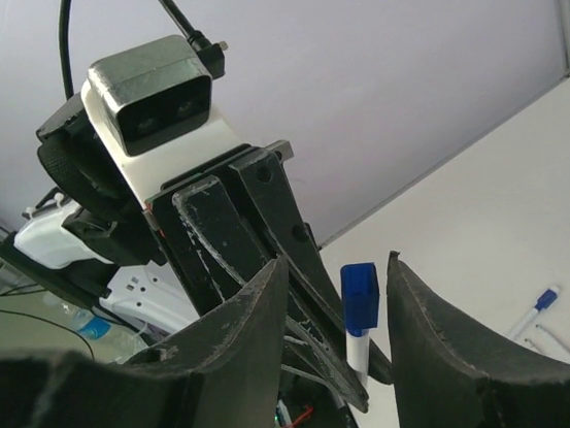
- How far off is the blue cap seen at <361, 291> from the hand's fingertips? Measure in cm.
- roughly 1.2 cm
